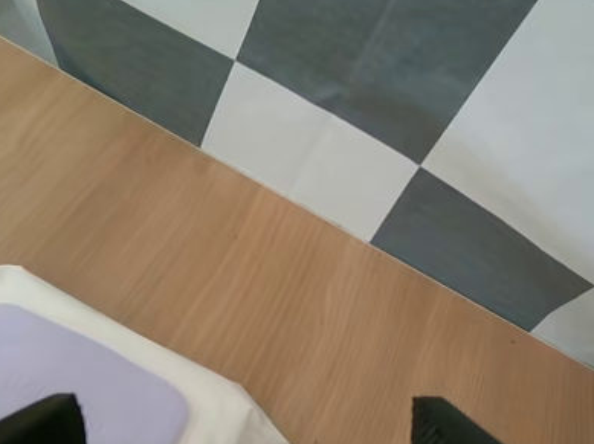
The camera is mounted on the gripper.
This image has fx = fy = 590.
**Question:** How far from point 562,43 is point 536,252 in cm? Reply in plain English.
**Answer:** Approximately 15.3 cm.

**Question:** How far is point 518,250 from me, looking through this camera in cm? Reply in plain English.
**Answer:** I'd say 43.7 cm.

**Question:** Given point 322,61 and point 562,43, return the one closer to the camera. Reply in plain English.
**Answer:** Point 562,43 is nearer the lens.

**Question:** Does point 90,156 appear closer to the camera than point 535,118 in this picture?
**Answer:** No.

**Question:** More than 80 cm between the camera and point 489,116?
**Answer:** No.

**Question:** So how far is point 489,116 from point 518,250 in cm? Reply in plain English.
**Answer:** Close to 11.0 cm.

